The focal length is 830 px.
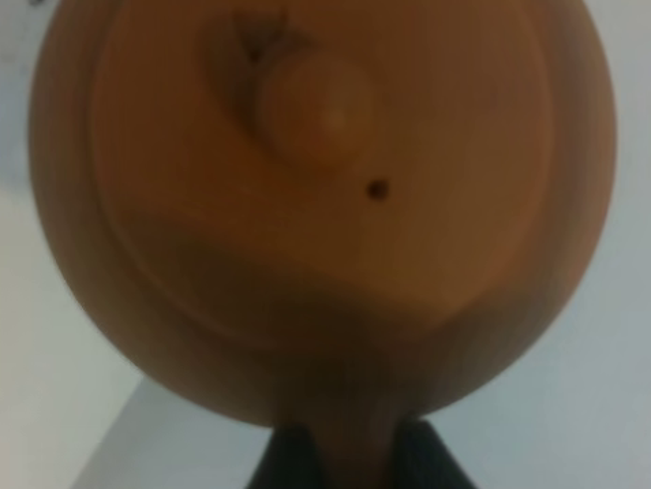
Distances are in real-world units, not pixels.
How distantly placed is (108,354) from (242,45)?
246 millimetres

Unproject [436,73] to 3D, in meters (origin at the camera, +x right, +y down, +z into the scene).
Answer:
(0.019, -0.029, 0.143)

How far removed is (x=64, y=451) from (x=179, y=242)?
276mm

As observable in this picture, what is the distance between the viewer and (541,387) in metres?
0.42

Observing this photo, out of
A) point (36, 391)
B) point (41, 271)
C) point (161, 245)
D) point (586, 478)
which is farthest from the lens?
point (586, 478)

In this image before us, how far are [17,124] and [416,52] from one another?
127 mm

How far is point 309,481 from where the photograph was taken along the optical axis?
9.8cm

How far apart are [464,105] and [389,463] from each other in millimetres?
64

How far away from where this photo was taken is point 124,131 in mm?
137

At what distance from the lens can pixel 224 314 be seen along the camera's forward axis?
13.6 cm

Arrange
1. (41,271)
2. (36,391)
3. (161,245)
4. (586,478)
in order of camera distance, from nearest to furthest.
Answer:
(161,245)
(41,271)
(36,391)
(586,478)

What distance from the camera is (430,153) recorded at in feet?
0.47

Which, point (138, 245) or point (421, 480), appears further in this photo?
point (138, 245)

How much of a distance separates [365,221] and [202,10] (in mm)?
44

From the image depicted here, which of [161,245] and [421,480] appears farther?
[161,245]

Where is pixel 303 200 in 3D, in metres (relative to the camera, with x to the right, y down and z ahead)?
(-0.004, -0.007, 0.139)

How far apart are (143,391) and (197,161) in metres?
0.28

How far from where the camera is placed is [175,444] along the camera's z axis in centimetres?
40.4

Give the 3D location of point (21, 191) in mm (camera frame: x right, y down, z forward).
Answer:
(-88, -15, 241)

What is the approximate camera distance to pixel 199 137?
0.453ft

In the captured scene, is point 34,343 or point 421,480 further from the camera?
point 34,343

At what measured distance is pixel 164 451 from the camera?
1.328ft

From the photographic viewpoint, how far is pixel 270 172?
13.9cm
